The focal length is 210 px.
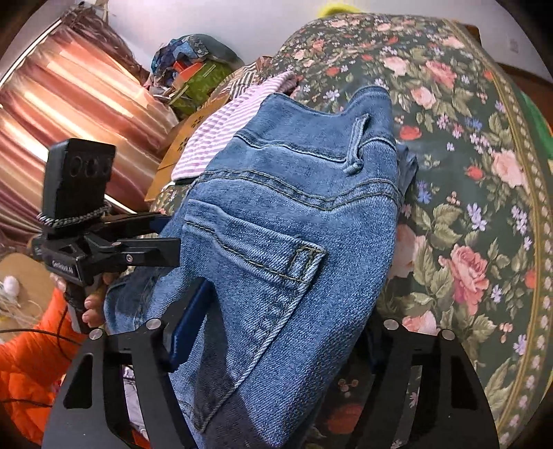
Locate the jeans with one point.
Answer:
[294, 242]

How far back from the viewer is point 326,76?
261mm

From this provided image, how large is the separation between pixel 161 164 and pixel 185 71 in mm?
963

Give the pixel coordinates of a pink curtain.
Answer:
(69, 114)

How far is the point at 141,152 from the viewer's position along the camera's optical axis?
4.744 ft

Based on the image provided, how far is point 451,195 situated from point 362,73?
7.97 inches

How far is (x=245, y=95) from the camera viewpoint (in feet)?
1.41

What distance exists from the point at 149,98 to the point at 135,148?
1.631ft

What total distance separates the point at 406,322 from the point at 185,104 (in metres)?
1.90

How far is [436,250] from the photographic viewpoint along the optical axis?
12.4 centimetres

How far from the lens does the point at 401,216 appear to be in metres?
0.15

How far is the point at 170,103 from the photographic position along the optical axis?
57.00 inches

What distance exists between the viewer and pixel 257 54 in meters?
1.27

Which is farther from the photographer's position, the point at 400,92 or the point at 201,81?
the point at 201,81

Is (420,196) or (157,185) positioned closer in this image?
(420,196)

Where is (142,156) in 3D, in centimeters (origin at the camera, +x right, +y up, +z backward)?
(-105.5, 59.7, -145.7)

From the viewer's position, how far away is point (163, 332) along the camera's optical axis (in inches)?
2.67

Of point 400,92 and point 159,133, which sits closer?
point 400,92

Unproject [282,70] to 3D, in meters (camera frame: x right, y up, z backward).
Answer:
(0.032, 0.440, -0.469)
